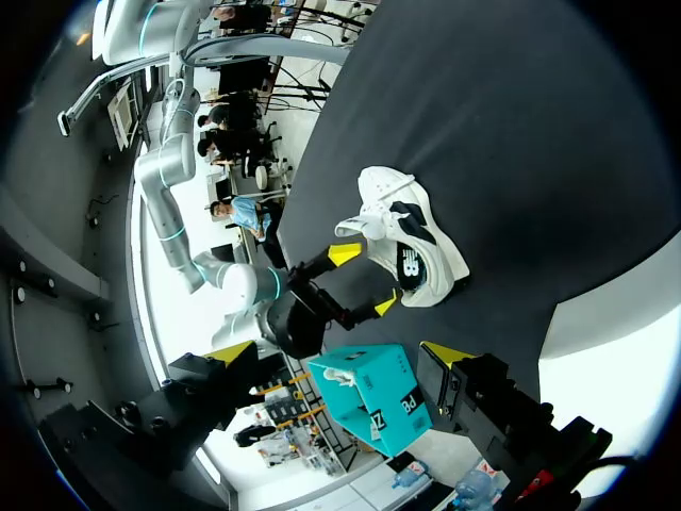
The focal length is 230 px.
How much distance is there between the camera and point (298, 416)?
7.662ft

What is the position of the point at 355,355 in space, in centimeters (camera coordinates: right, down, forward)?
(5.0, 27.2, 61.0)

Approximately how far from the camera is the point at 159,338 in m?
2.413

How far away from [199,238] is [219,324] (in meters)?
1.411

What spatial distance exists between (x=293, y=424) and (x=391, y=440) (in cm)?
265.1

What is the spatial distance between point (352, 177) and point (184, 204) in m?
3.903

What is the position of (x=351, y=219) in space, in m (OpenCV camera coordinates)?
(0.020, -0.061, 0.332)

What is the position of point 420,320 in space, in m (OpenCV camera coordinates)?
(0.180, 0.131, 0.456)

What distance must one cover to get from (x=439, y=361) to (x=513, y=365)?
1.180ft

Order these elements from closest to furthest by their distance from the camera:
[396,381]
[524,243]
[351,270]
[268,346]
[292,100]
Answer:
[524,243], [268,346], [396,381], [351,270], [292,100]

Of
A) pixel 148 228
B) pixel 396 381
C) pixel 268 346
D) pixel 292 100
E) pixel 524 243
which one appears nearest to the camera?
pixel 524 243

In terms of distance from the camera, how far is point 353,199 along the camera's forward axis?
55.4cm

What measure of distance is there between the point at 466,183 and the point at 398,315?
0.342 m

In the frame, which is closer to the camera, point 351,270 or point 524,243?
point 524,243

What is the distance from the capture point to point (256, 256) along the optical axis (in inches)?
113.02

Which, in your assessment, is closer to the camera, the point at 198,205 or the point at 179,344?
the point at 179,344

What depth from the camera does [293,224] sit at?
973 mm

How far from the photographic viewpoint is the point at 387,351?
20.08 inches

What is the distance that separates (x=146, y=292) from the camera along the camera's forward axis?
252.2 centimetres

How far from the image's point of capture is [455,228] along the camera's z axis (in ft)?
1.096

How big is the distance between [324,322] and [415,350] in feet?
0.951

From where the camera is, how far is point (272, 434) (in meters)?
2.519

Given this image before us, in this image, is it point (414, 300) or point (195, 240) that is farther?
point (195, 240)
